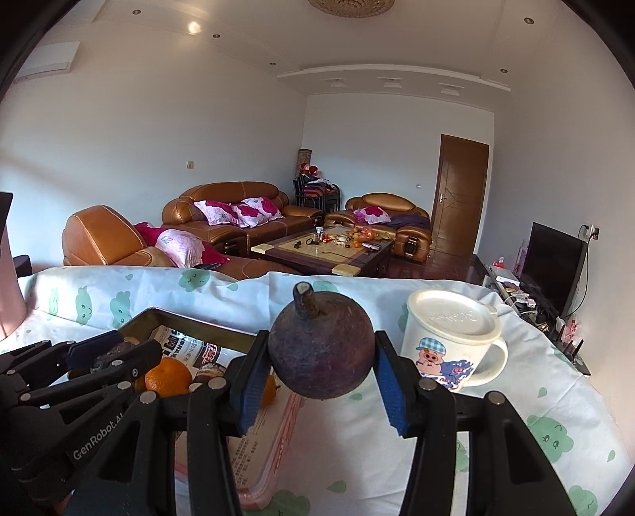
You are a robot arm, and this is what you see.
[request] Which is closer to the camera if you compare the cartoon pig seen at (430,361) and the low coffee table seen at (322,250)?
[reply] the cartoon pig
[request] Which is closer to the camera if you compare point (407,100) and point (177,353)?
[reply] point (177,353)
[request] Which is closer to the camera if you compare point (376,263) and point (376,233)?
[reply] point (376,263)
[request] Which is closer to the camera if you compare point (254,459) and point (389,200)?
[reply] point (254,459)
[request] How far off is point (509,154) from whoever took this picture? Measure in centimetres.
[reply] about 243 cm
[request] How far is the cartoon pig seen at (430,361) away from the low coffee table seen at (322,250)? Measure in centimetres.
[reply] about 161 cm
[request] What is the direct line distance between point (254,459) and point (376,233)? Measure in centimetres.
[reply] about 228 cm
